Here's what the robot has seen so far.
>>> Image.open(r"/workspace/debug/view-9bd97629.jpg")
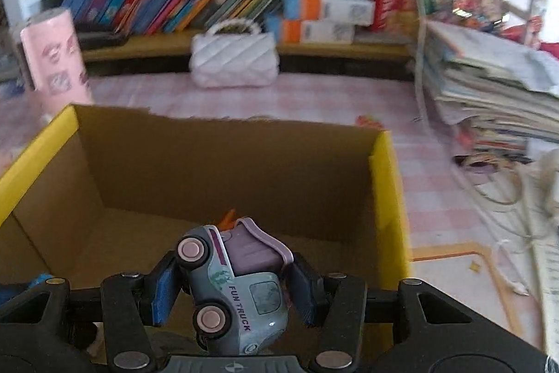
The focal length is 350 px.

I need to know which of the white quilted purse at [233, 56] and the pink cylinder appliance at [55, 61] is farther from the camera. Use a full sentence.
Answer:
Comparing how far the white quilted purse at [233, 56] and the pink cylinder appliance at [55, 61] are from the camera, the farther is the white quilted purse.
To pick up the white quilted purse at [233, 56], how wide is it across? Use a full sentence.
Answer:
The true width of the white quilted purse at [233, 56] is 5 inches.
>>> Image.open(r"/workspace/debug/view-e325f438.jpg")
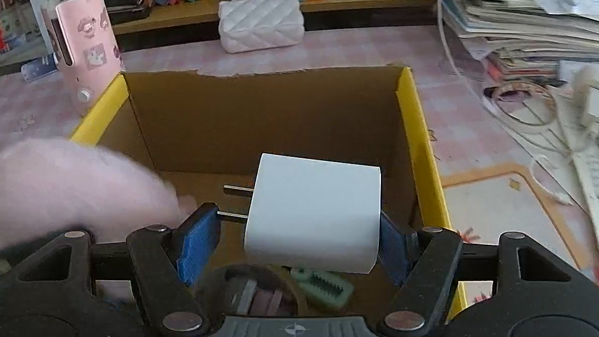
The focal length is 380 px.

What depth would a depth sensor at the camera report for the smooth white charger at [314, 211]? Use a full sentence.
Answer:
The range from the camera to the smooth white charger at [314, 211] is 5 inches.
